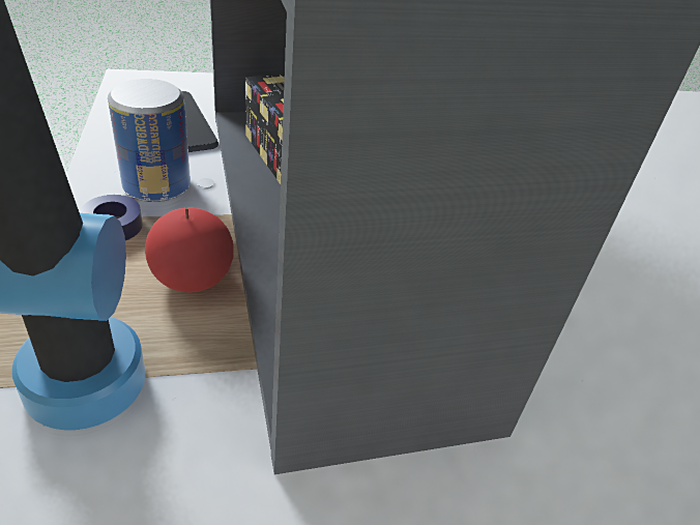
### Say the depth of the can near 150,139. Use inches.
23.7 inches.

### Say the depth of the spot at pixel 83,417. Use inches.
16.7 inches.

### Say the depth of the spot at pixel 574,106. Use inches.
11.0 inches.

### Say the depth of the spot at pixel 588,50. Use inches.
10.3 inches.

### Say the depth of the spot at pixel 25,132. Use inches.
11.4 inches.

### Say the depth of the spot at pixel 295,447. Use inches.
16.1 inches.

